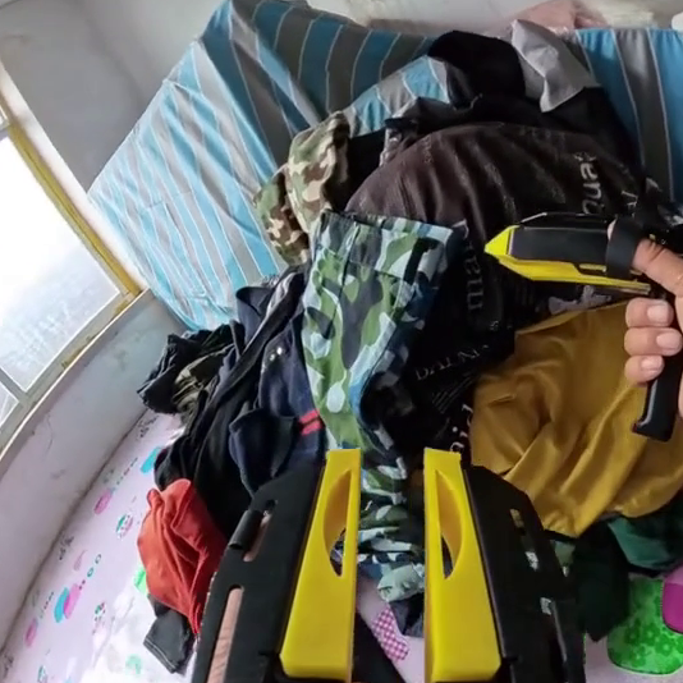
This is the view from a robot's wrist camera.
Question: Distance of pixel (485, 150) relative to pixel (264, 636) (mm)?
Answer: around 511 mm

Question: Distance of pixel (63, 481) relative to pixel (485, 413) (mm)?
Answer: around 2122 mm

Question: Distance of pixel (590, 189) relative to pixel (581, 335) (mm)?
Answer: around 187 mm

